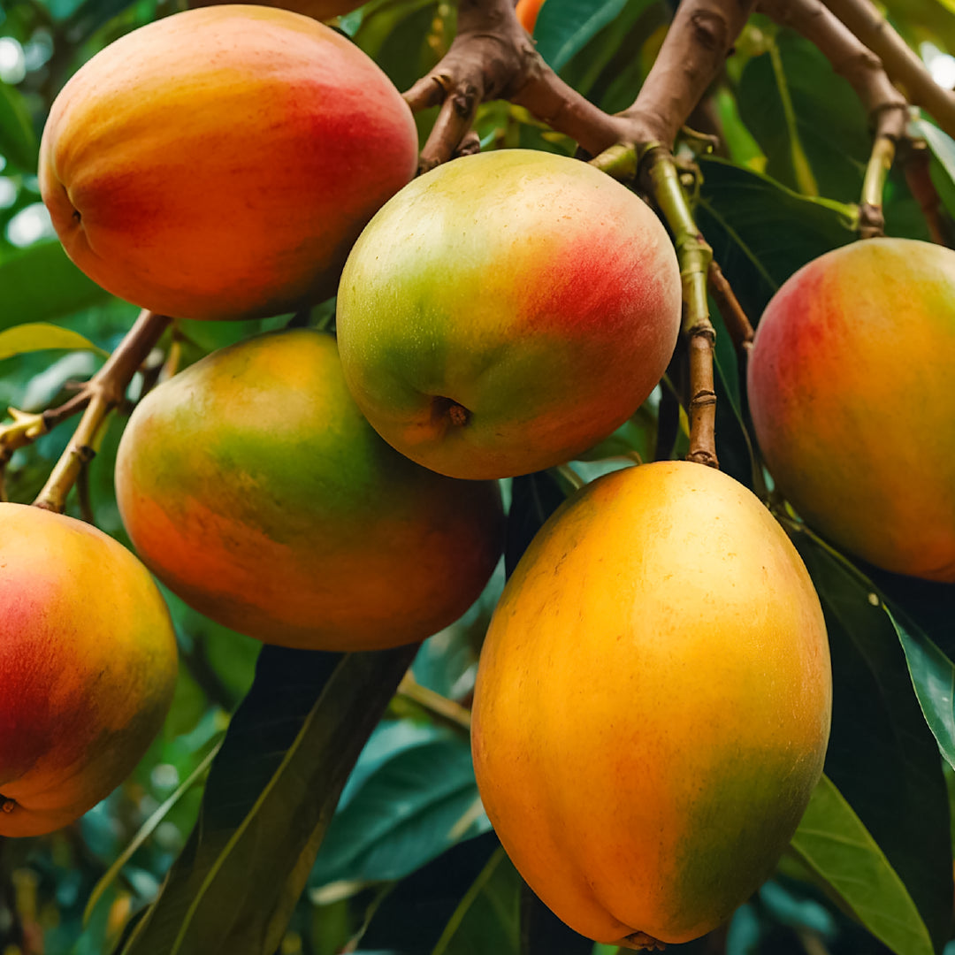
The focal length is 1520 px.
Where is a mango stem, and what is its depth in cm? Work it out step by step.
Location: (100, 407)
Edge pixels: (45, 508), (152, 313)
Size in the image = sqrt((152 - 45)^2 + (508 - 313)^2) = 222 px
True size ≈ 6.7 cm
Distance from the camera = focal length * true size / size in the image = 1520 * 6.7 / 222 = 45.9 cm
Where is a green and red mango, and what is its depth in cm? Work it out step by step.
Location: (297, 504)
Edge pixels: (133, 416), (472, 599)
Size in the image = sqrt((472 - 133)^2 + (599 - 416)^2) = 385 px
True size ≈ 10.3 cm
Distance from the camera = focal length * true size / size in the image = 1520 * 10.3 / 385 = 40.7 cm
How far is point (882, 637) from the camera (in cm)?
46.0
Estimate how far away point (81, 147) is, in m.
0.392
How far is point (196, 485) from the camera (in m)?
0.405
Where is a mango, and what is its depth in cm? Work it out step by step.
Location: (652, 706)
Edge pixels: (624, 943), (682, 462)
Size in the image = sqrt((682 - 624)^2 + (943 - 462)^2) = 484 px
True size ≈ 10.8 cm
Distance from the camera = focal length * true size / size in the image = 1520 * 10.8 / 484 = 33.9 cm
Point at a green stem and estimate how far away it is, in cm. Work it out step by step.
Location: (692, 301)
Edge pixels: (667, 149), (713, 464)
Size in the image = sqrt((713 - 667)^2 + (464 - 149)^2) = 318 px
True size ≈ 8.5 cm
Distance from the camera = focal length * true size / size in the image = 1520 * 8.5 / 318 = 40.6 cm
